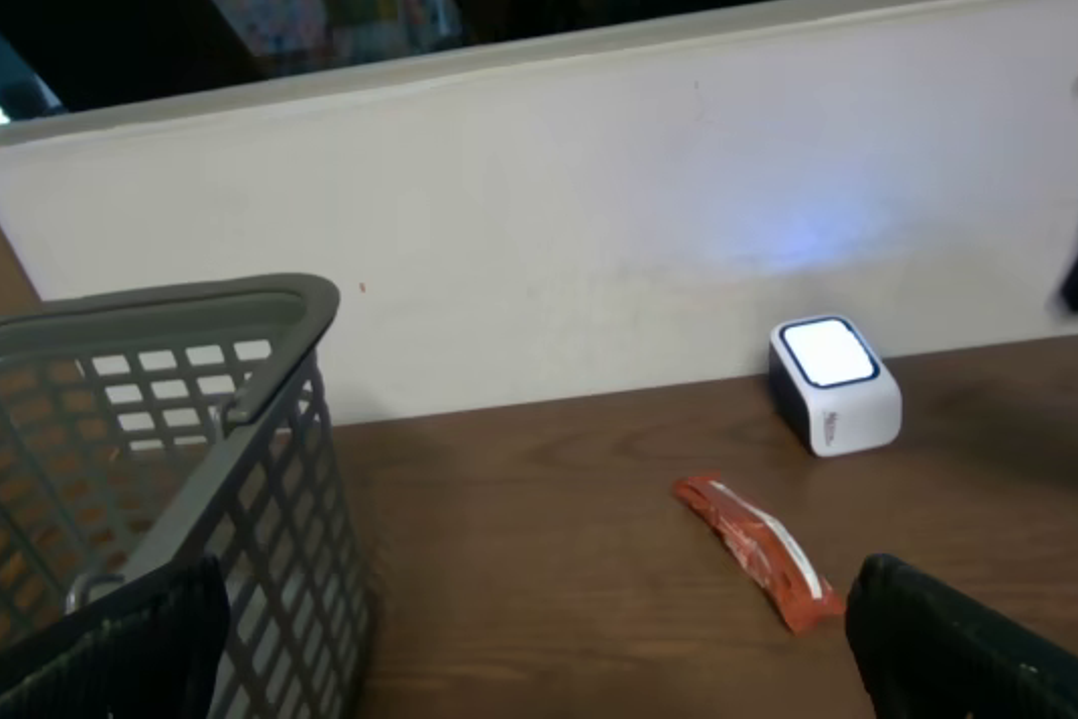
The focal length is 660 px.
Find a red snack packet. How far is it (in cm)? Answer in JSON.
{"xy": [766, 550], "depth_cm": 50.2}
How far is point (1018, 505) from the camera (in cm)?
52.9
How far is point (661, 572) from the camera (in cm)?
52.0
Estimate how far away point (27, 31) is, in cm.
60.5
